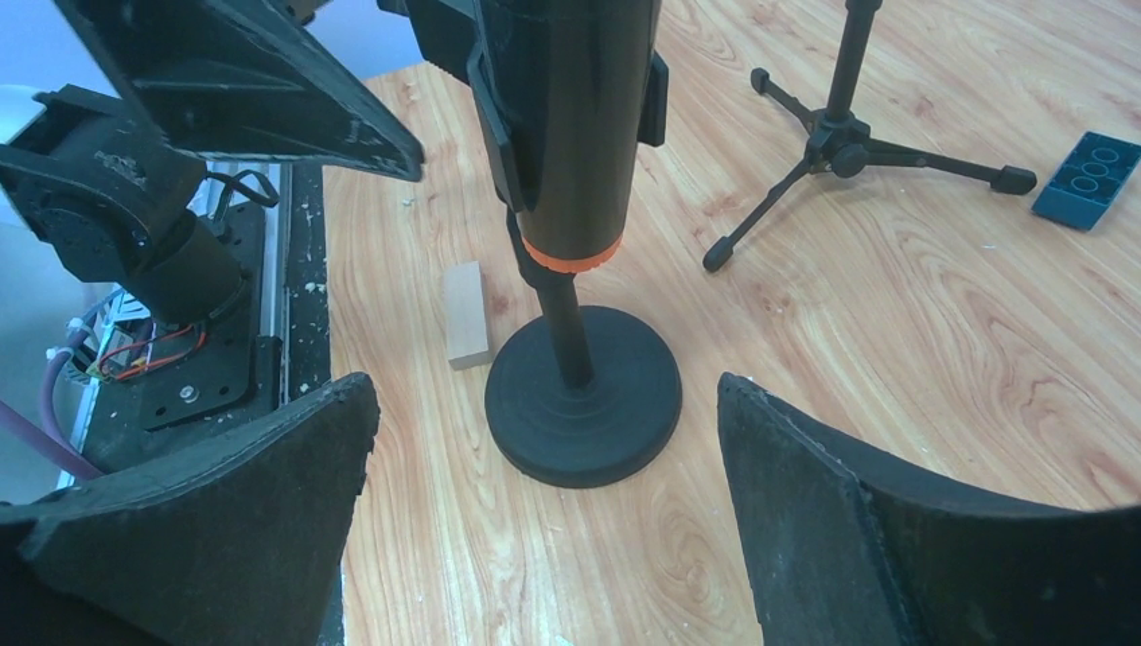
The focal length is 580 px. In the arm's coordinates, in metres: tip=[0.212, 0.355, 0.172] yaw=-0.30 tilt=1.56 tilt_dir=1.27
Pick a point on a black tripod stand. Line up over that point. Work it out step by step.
Black tripod stand: pixel (841, 151)
Going straight down, the gripper lands at: (599, 569)
Gap right in the picture: about 0.167 m
Gap up in the picture: about 0.231 m
Picture right, in the arm's axes = (cos(yaw), sin(yaw)) = (cos(-0.30), sin(-0.30)) = (0.955, -0.296)
Picture up, in the arm's axes = (-sin(yaw), cos(yaw)) = (0.296, 0.955)
Move = gap right * picture right + gap up * picture up = 0.167 * (0.955, -0.296) + 0.231 * (0.296, 0.955) = (0.228, 0.171) m
Goal = tip + move = (0.212, 0.355) + (0.228, 0.171) = (0.440, 0.526) m
Distance to move = sqrt(0.228^2 + 0.171^2) = 0.285 m
Lined up before the move (within 0.02 m)? 0.285 >= 0.02, so no
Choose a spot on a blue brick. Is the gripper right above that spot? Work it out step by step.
Blue brick: pixel (1075, 198)
Going straight down, the gripper lands at: (599, 569)
Gap right in the picture: about 0.288 m
Gap up in the picture: about 0.184 m
Picture right, in the arm's axes = (cos(yaw), sin(yaw)) = (cos(-0.30), sin(-0.30)) = (0.955, -0.296)
Picture up, in the arm's axes = (-sin(yaw), cos(yaw)) = (0.296, 0.955)
Move = gap right * picture right + gap up * picture up = 0.288 * (0.955, -0.296) + 0.184 * (0.296, 0.955) = (0.330, 0.090) m
Goal = tip + move = (0.212, 0.355) + (0.330, 0.090) = (0.542, 0.445) m
Distance to move = sqrt(0.330^2 + 0.090^2) = 0.342 m
Lined up (within 0.02 m)? 0.342 >= 0.02, so no
